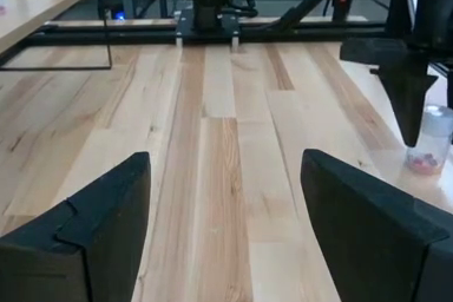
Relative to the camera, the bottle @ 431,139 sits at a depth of 0.358 m.
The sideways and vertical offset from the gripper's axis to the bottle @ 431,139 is 0.217 m right and 0.100 m down.
